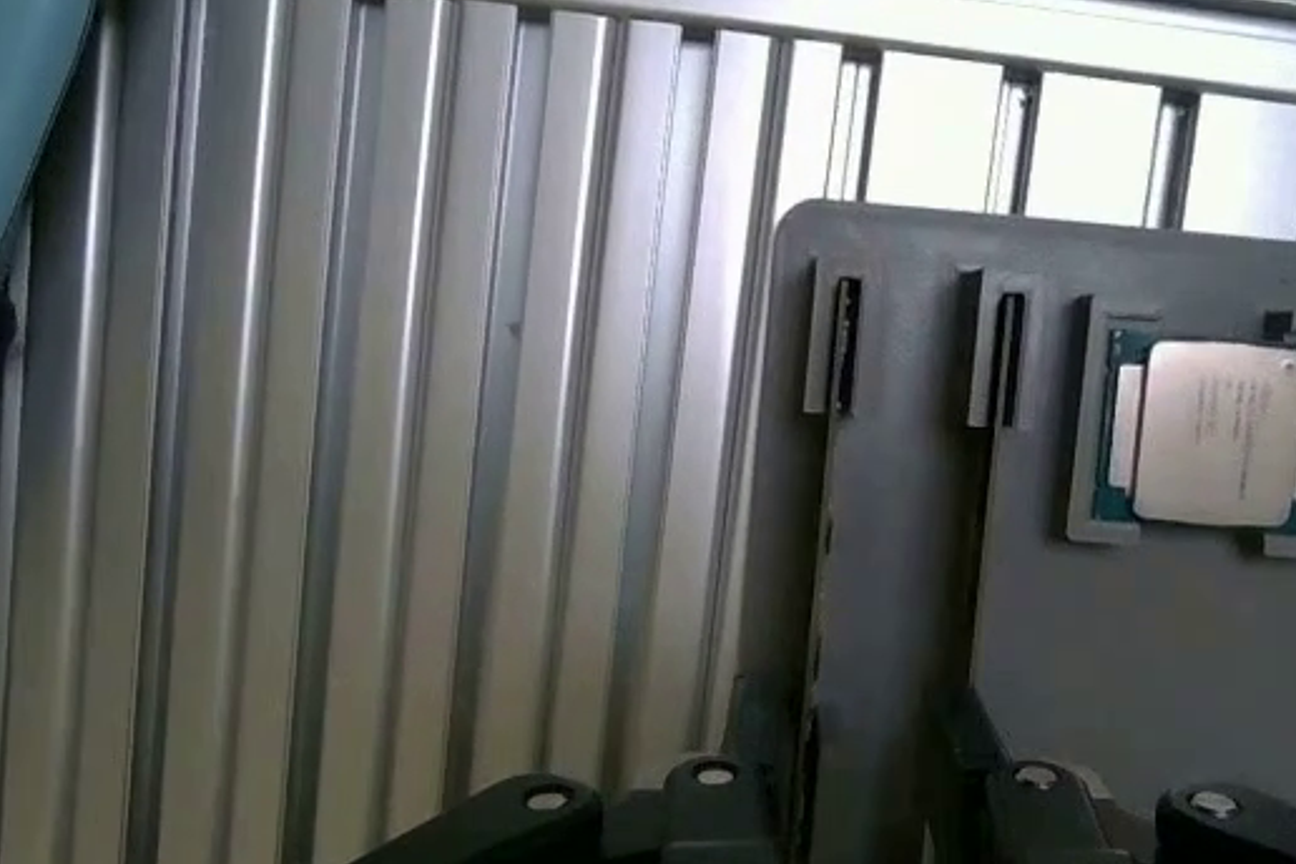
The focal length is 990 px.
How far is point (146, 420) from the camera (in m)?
0.243
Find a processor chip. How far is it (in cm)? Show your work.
Position in the image: (1221, 443)
Endpoints: (1216, 526), (1232, 343)
Span in the image = √((1232 − 1216)² + (526 − 343)²) = 184 px
Real span ≈ 4.2 cm
Depth = focal length × real span / span in the image = 990 × 4.2 / 184 = 22.6 cm
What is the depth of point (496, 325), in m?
0.244
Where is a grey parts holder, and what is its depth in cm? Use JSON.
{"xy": [1184, 656], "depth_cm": 24.3}
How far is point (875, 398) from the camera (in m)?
0.238
